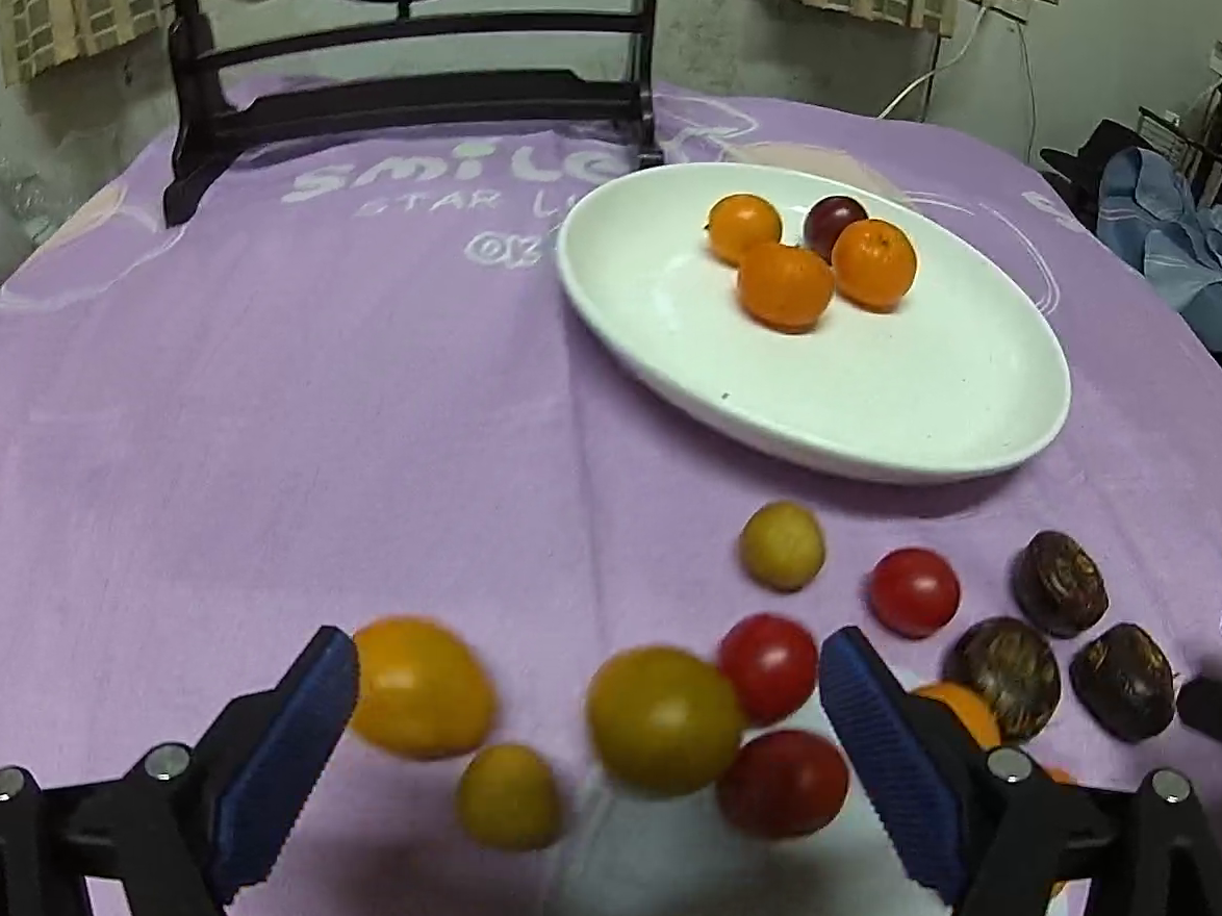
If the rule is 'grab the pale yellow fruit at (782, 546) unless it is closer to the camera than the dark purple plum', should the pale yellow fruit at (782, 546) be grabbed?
No
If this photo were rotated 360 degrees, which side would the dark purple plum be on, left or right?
Right
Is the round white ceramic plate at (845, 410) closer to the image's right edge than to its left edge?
Yes
